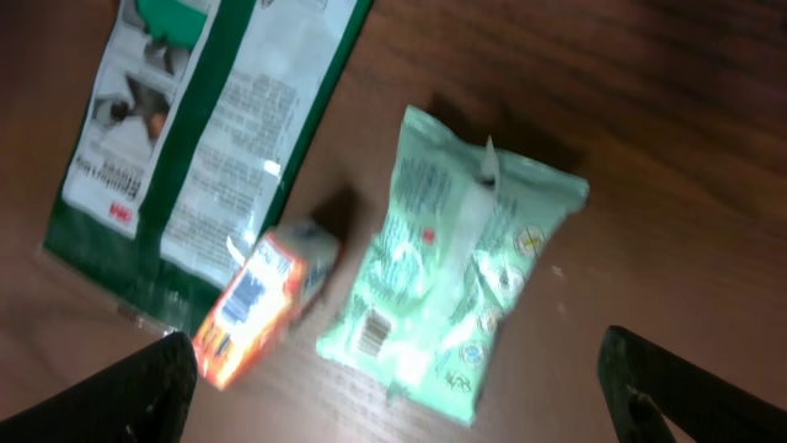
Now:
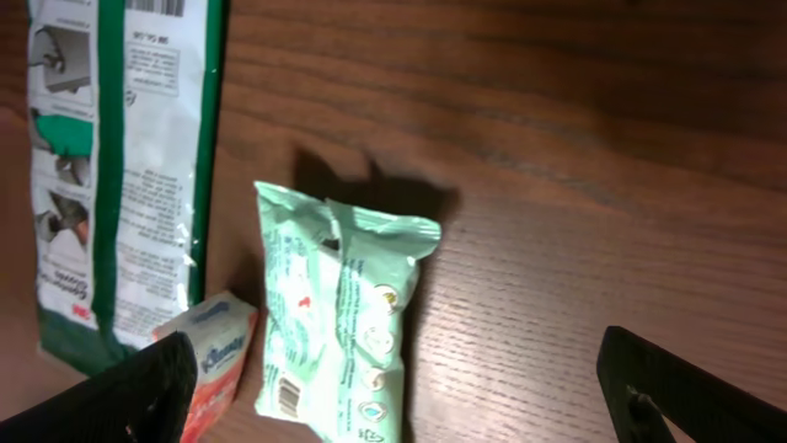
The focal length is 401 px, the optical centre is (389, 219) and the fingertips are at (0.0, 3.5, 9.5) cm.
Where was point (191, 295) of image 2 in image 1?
[268, 216]
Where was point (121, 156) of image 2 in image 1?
[232, 56]
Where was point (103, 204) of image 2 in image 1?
[192, 102]
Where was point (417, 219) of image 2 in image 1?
[567, 176]
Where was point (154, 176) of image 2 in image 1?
[270, 82]
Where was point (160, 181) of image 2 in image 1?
[277, 88]
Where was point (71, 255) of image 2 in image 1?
[132, 147]
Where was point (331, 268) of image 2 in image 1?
[480, 204]
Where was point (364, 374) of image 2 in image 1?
[482, 311]
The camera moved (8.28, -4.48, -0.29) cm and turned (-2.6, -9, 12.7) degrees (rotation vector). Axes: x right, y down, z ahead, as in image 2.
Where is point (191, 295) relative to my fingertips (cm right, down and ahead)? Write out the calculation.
In image 1: (268, 216)
Lens distortion: small
Corrected for the turn = (268, 216) rotated by (2.6, 9, -12.7) degrees = (334, 217)
Parallax in x = 334 - 191 = 143 px
Pixels from centre = 334 - 389 = -55 px
Depth = (focal length * move right - pixels from centre * move ahead) / parallax = (401 * 8.28 - (-55) * (-0.29)) / 143 = (3320.28 - 15.95) / 143 = 3304.33 / 143 = 23.1 cm
Right of the camera = (x - centre x) * depth / focal length = (191 - 389) * 23.1 / 401 = -11.4 cm
Down from the camera = (y - centre y) * depth / focal length = (295 - 219) * 23.1 / 401 = 4.4 cm
Offset = (right, down, depth) - fingertips = (-11.4, 4.4, 23.1) - (0.0, 3.5, 9.5) = (-11.4, 0.9, 13.6) cm
Between the fingers? no
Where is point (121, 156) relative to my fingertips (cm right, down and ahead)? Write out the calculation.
In image 1: (232, 56)
Lens distortion: small
Corrected for the turn = (232, 56) rotated by (2.6, 9, -12.7) degrees = (266, 75)
Parallax in x = 266 - 121 = 145 px
Pixels from centre = 266 - 389 = -123 px
Depth = (focal length * move right - pixels from centre * move ahead) / parallax = (401 * 8.28 - (-123) * (-0.29)) / 145 = (3320.28 - 35.67) / 145 = 3284.61 / 145 = 22.7 cm
Right of the camera: about -15.4 cm
Down from the camera: about -3.6 cm
Offset = (right, down, depth) - fingertips = (-15.4, -3.6, 22.7) - (0.0, 3.5, 9.5) = (-15.4, -7.1, 13.2) cm
Between the fingers? no
